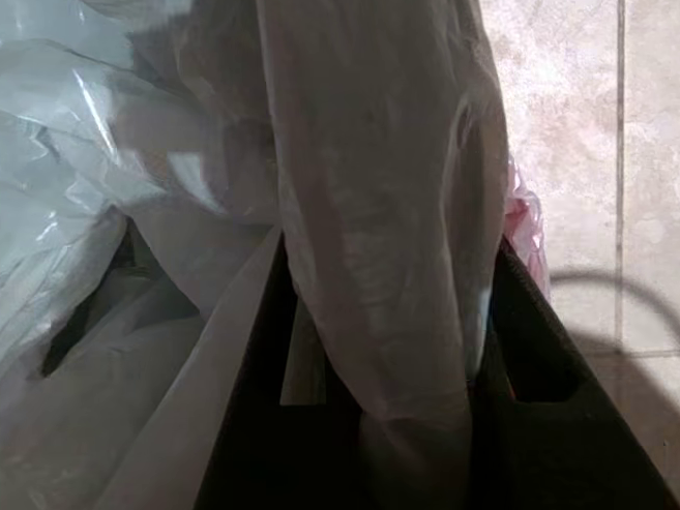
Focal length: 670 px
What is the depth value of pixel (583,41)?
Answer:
32.2 cm.
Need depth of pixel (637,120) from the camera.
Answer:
32.9 cm.
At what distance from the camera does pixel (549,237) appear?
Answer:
34.4 cm.
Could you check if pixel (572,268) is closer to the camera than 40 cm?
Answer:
Yes.
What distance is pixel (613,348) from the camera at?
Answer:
35.6 cm.
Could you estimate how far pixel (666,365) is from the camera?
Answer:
35.7 cm.
